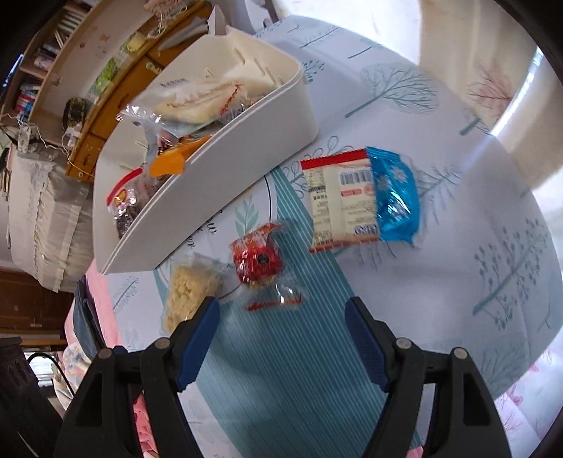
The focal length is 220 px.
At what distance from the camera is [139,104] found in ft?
0.585

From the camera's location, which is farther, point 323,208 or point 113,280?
point 113,280

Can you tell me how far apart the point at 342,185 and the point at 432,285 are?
4.47 inches

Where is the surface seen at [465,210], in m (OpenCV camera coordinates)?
(0.160, -0.029, 0.137)

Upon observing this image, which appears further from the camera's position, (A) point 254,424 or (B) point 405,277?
(A) point 254,424

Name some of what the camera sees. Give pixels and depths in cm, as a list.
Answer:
- red sweet (259, 261): 17.2 cm
- white-and-blue packet (359, 201): 16.3 cm
- bin (211, 169): 16.0 cm

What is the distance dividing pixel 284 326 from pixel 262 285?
0.045m

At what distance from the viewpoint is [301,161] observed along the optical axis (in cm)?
18.8

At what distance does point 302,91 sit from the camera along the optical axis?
0.128 m

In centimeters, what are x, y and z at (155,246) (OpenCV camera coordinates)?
(-14.7, 0.5, 21.7)

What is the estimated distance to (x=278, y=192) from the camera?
8.20 inches

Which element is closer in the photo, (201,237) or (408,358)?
(408,358)

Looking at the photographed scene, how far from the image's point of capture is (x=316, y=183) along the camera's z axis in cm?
17.9

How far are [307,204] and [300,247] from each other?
1.55 inches

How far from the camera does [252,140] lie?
15.4cm

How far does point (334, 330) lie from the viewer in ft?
0.564

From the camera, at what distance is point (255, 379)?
0.194 meters

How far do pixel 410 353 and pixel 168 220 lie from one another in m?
0.213
